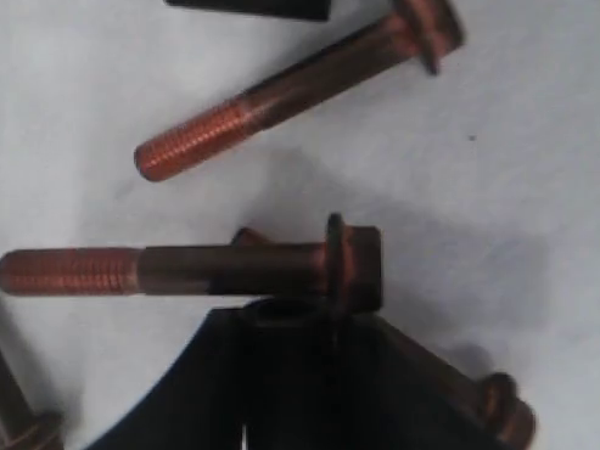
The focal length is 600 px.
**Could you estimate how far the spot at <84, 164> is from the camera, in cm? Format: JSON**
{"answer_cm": 13.3}

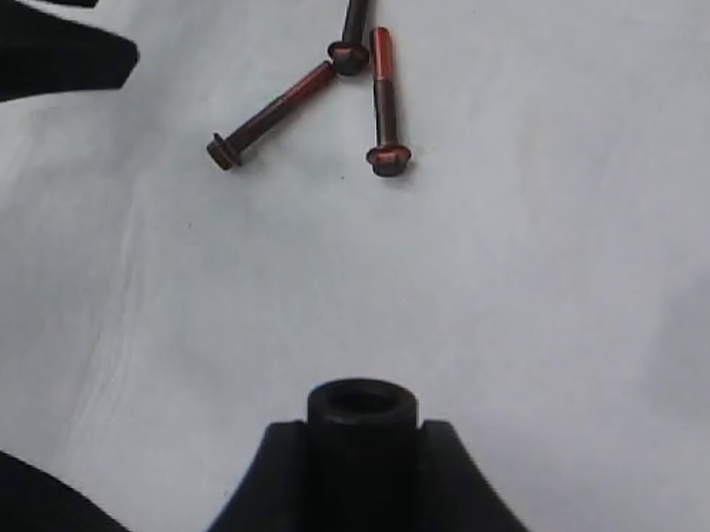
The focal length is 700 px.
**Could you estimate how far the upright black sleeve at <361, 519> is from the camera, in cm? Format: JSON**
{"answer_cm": 11.0}

